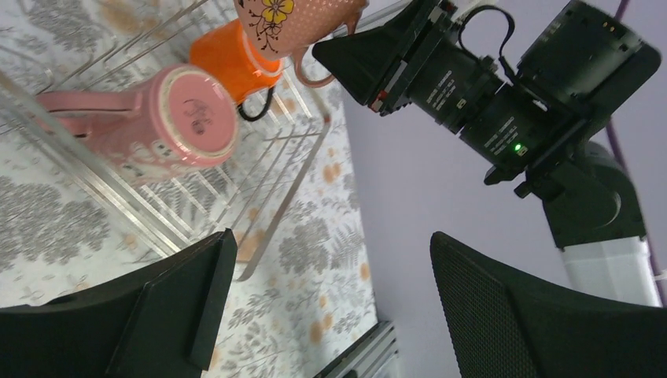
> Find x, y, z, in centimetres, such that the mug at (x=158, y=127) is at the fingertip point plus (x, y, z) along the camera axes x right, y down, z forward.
[-12.7, -6.6, 9.7]
